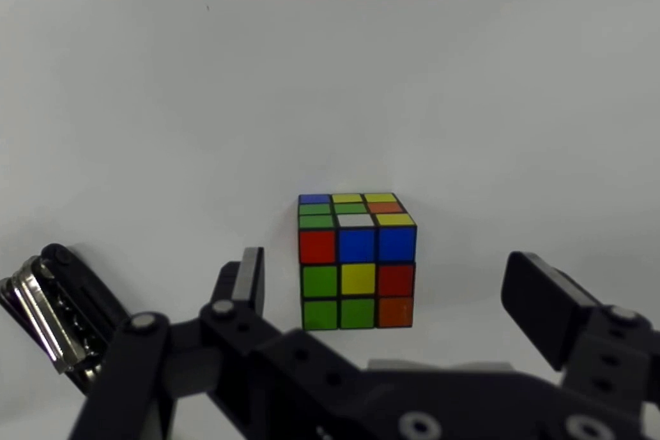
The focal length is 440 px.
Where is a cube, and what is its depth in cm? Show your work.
Pixel: (356, 226)
Endpoints: (299, 262), (414, 260)
Apparent size = sqrt((414 - 299)**2 + (262 - 260)**2) = 115 px
Real size ~ 5.2 cm
Depth = focal length * real size / apparent size = 440 * 5.2 / 115 = 19.9 cm
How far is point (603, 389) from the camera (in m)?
0.08
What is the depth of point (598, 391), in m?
0.08
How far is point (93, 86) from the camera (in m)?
0.23
